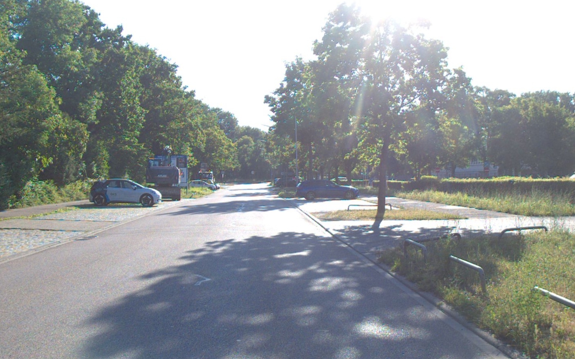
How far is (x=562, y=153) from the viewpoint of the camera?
65.5 m

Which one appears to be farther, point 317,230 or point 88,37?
point 88,37

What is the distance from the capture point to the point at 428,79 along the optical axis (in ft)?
94.6

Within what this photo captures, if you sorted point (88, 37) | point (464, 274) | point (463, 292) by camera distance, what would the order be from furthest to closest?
point (88, 37) > point (464, 274) > point (463, 292)

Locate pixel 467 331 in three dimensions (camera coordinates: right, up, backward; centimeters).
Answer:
(187, -150, -693)

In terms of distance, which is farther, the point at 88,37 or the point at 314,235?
the point at 88,37

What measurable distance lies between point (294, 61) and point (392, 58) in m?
39.3

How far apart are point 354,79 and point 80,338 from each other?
794 inches

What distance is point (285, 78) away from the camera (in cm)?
6083

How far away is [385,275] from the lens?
10.8 m

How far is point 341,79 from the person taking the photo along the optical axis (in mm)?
28737

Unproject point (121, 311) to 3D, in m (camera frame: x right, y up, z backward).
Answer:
(-1.91, -1.45, -7.57)

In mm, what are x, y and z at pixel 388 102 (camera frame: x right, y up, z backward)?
(4025, 2937, -26483)

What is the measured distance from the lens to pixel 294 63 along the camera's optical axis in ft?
208

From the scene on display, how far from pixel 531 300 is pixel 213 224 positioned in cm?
1587

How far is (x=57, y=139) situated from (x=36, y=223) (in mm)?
11703

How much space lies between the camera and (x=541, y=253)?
12.7 meters

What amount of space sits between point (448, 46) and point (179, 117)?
56.1 meters

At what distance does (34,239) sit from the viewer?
60.4ft

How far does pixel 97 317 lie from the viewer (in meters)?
7.36

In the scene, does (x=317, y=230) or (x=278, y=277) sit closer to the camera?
(x=278, y=277)

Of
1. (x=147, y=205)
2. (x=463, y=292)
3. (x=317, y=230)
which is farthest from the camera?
(x=147, y=205)

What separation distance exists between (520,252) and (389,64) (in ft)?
49.9
